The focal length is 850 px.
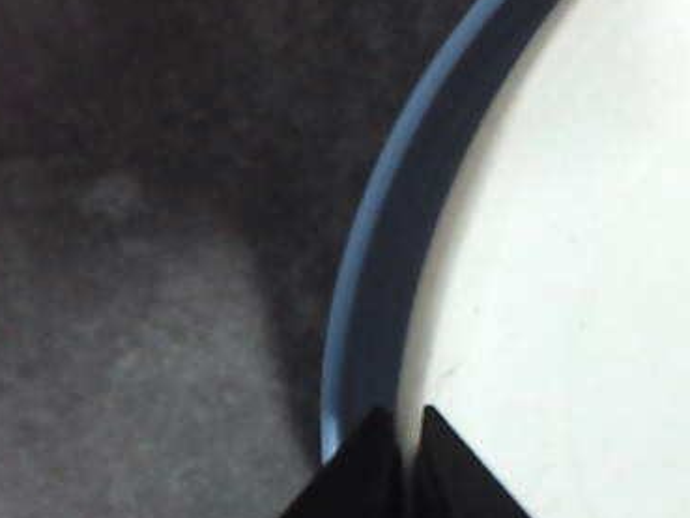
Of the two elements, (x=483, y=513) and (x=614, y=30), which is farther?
(x=614, y=30)

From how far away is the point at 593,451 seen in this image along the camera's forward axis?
0.144m

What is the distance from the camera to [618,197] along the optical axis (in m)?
0.134

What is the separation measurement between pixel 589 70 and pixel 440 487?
0.210 feet

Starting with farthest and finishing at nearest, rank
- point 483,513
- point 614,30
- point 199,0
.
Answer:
point 199,0
point 614,30
point 483,513

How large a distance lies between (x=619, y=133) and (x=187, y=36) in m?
0.073

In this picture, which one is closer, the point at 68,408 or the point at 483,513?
the point at 483,513

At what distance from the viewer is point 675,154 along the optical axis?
13.6 cm

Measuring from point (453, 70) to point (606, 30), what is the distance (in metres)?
0.037

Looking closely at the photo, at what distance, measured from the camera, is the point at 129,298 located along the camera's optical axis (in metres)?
0.152

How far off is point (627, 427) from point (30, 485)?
0.105 meters

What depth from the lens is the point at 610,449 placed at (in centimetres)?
14.6

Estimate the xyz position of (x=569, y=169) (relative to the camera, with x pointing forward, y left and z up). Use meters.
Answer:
(0.127, -0.034, 0.014)

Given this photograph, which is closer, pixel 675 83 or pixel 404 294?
pixel 675 83

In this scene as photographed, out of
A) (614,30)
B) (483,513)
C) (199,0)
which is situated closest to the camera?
(483,513)

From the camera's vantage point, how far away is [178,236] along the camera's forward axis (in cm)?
15.2

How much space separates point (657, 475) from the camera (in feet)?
0.498

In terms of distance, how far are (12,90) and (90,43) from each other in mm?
14

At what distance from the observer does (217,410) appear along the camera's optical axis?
0.162m

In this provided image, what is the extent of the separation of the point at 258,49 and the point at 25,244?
0.051 meters

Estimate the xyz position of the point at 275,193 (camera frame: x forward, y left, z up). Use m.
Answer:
(0.154, 0.012, 0.012)

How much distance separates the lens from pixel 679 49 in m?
0.128

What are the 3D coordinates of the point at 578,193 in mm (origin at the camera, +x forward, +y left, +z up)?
(129, -36, 10)
